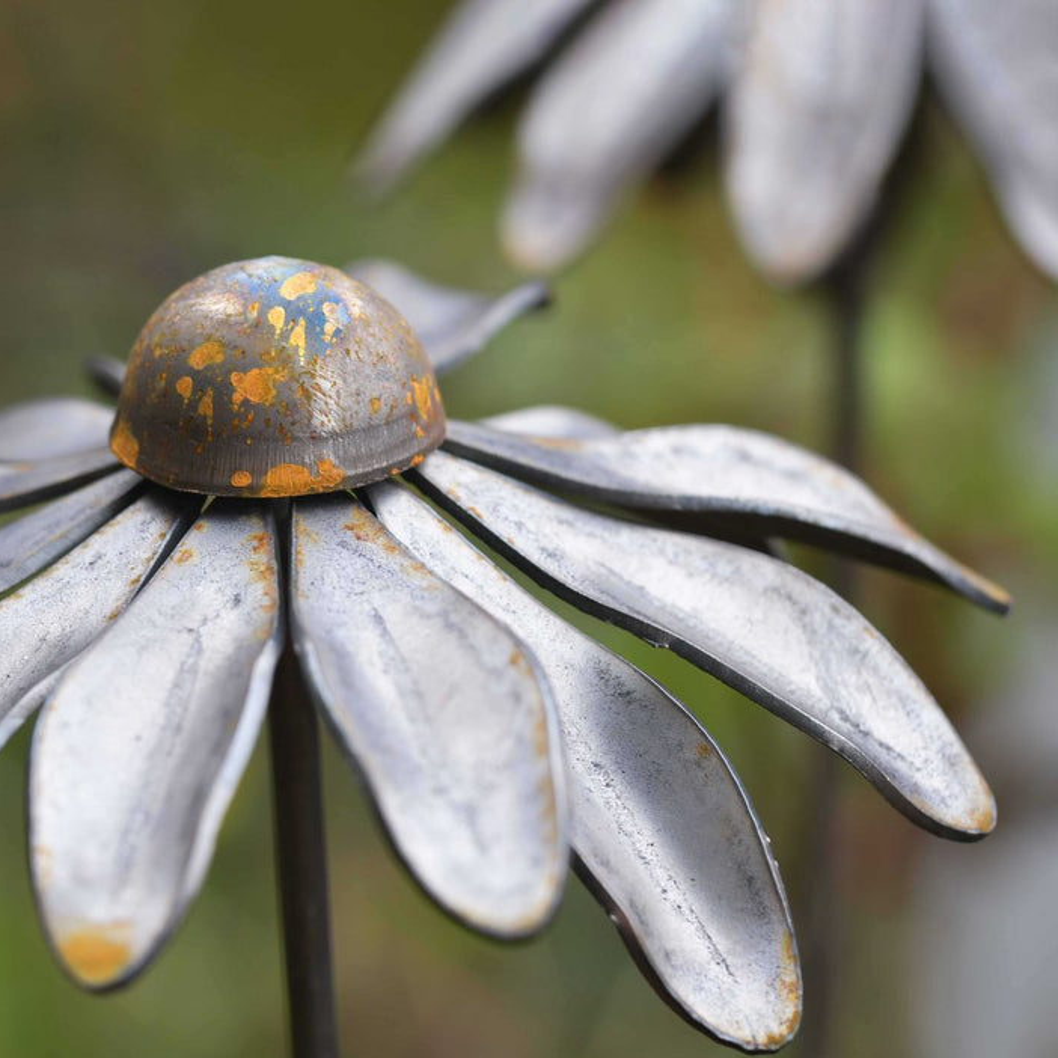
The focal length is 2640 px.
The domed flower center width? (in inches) The real width of the domed flower center is roughly 1.3 in.
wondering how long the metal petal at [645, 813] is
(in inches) Tip to tip, the metal petal at [645, 813] measures about 2.5 in.
